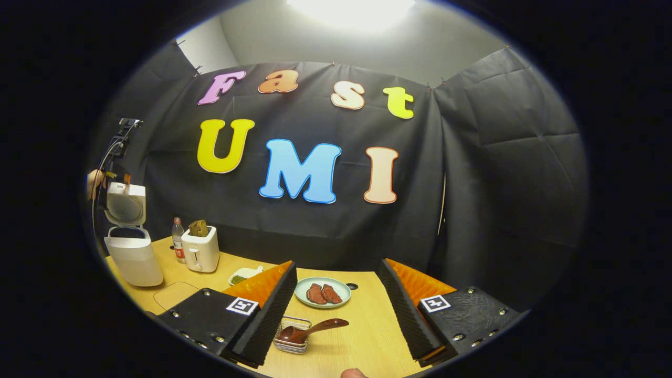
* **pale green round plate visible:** yes
